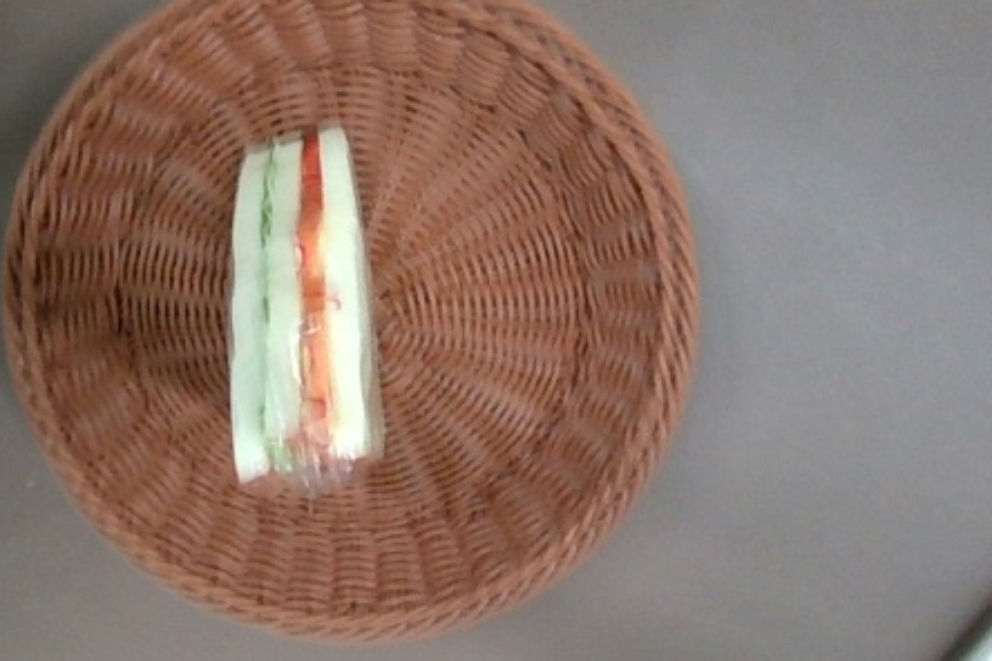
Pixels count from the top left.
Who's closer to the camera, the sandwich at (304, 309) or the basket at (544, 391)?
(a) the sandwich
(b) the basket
a
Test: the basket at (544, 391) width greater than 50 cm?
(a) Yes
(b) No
b
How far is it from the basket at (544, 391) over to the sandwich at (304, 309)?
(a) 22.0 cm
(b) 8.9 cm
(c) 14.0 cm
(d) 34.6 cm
c
